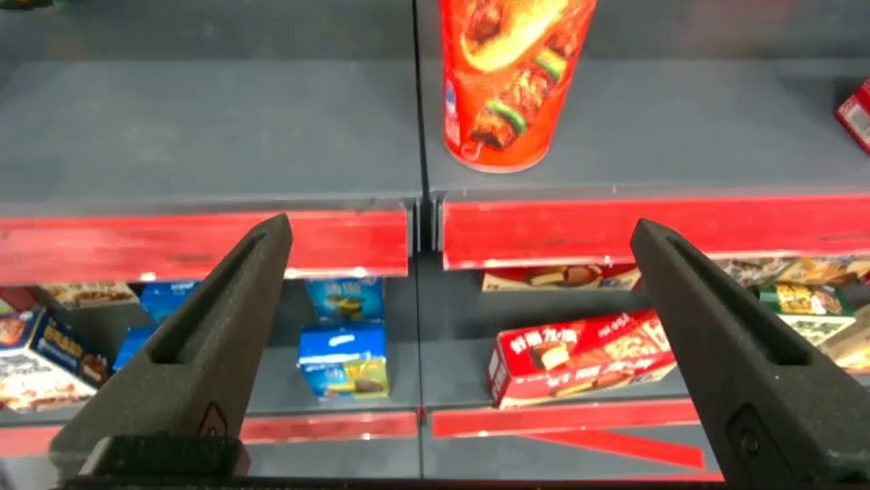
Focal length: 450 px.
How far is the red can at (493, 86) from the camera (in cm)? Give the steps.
Physical size ≈ 6.0 cm
Endpoints: (443, 86), (567, 86)
Size in the image = 567 − 443 = 124 px
Distance from the camera = focal length × physical size ÷ size in the image = 450 × 6.0 ÷ 124 = 21.8 cm
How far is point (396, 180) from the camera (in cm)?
24.7
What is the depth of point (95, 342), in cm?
50.9
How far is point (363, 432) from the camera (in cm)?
50.2
